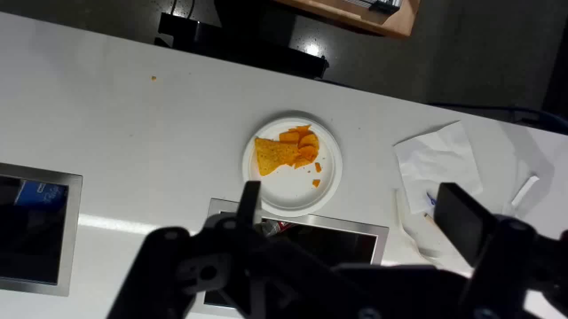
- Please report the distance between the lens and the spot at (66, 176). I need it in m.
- 0.468 m.
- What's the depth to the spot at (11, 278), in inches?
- Roughly 18.9 in from the viewpoint.
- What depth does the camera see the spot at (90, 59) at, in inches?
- 17.7 in or so.
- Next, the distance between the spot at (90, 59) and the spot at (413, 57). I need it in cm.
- Best guess: 127.5 cm.
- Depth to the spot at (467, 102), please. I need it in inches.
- Its depth is about 56.7 in.
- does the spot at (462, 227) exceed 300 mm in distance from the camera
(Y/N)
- N
